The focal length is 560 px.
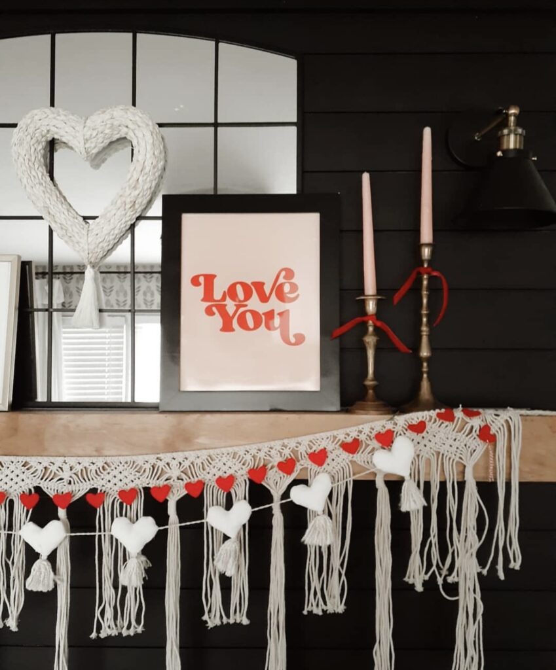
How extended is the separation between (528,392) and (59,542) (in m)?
1.07

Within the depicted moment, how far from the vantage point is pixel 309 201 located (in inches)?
48.9

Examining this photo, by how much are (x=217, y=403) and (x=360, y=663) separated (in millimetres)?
721

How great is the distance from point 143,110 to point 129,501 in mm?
887

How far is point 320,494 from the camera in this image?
110cm

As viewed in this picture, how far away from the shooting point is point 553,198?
1.31 meters

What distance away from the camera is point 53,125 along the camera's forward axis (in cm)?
125

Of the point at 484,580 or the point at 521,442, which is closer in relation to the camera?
the point at 521,442

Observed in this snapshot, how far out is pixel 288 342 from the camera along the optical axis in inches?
47.6

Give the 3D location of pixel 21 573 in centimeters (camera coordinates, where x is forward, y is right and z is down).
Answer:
(116, -53, 49)

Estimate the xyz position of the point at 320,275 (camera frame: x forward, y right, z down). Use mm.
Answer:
(1226, 93, -131)

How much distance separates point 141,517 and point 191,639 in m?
0.42

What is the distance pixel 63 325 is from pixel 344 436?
2.41 feet

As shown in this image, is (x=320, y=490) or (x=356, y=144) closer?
(x=320, y=490)

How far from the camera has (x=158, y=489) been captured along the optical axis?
3.62 ft

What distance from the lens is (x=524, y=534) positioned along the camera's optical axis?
132cm

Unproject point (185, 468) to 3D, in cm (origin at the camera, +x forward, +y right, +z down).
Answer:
(111, -18, 26)

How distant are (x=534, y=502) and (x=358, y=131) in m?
0.97

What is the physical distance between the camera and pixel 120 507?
47.4 inches

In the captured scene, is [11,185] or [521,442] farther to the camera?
[11,185]

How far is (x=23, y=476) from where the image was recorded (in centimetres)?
111
